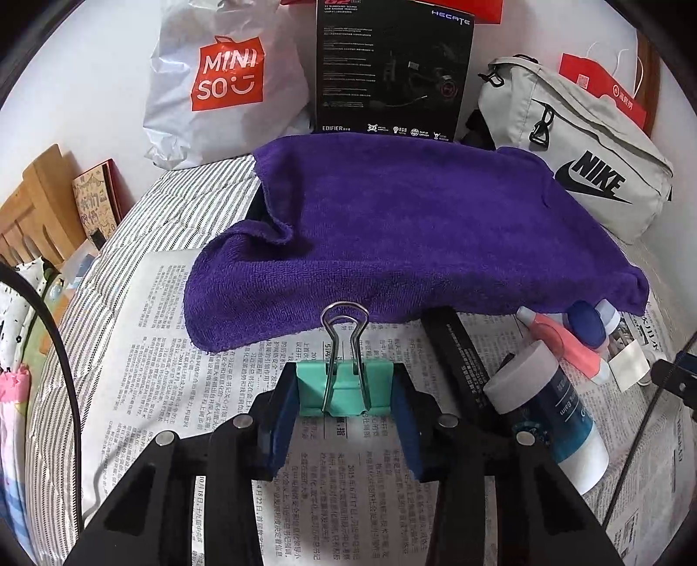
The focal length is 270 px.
1. Camera distance of the spot at x=118, y=359?
4.8 inches or so.
2. What distance is the spot at x=216, y=290 from the camera at?
It's roughly 4.6 inches from the lens.
3. How distant is the spot at x=216, y=290 from the spot at x=461, y=259?
~6.1 inches
4. Estimate how far from the lens the spot at x=393, y=244 is.
The depth is 7.1 inches.
5. What's the distance from my viewpoint to the spot at x=136, y=389?
The depth is 4.4 inches.
6. Estimate how far from the lens the spot at x=461, y=259 is.
6.8 inches, roughly.
